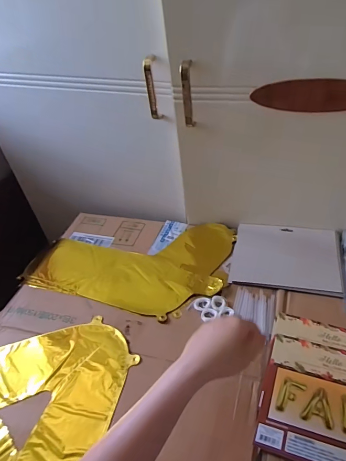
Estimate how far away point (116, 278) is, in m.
0.676
